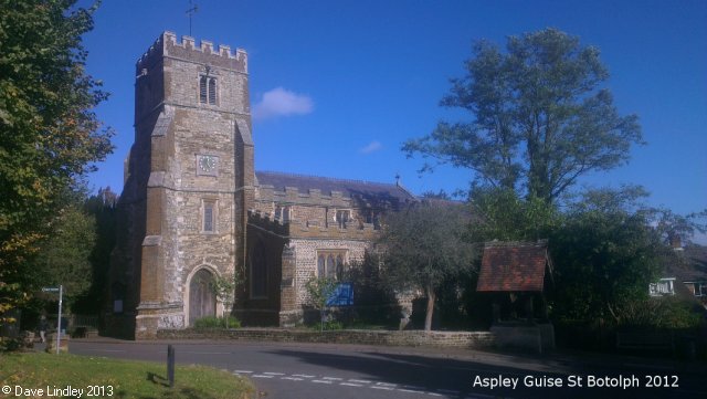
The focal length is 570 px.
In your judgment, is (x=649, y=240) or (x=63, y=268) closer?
(x=649, y=240)

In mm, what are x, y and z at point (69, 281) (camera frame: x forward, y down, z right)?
(32688, 4714, -16403)

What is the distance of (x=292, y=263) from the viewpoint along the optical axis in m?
31.6

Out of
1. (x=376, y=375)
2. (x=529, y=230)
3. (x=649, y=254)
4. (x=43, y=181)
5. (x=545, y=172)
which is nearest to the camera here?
(x=43, y=181)

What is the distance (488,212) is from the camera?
96.1 ft

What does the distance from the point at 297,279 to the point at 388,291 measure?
569cm

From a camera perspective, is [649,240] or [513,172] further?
[513,172]

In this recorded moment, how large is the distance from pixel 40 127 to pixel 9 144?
117 centimetres

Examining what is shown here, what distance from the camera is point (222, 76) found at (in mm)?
38156

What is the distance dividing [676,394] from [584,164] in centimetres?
2257

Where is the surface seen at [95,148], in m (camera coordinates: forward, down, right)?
(17.83, -1.60, -8.11)

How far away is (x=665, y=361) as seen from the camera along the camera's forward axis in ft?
62.9

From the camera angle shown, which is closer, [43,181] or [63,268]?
[43,181]

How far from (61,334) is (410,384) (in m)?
15.0

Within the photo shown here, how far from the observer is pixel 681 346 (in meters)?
20.0

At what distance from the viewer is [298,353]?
21.5 meters

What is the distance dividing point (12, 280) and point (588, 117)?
30124mm

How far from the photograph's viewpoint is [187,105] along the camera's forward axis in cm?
3622

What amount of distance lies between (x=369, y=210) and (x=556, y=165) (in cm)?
1500

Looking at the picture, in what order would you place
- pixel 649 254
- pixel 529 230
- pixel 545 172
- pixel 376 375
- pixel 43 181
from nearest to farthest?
1. pixel 43 181
2. pixel 376 375
3. pixel 649 254
4. pixel 529 230
5. pixel 545 172

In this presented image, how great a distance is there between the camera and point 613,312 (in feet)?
74.7

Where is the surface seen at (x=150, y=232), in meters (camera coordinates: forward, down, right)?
(31.64, 1.85, -11.31)

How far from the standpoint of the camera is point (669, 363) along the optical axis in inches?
748
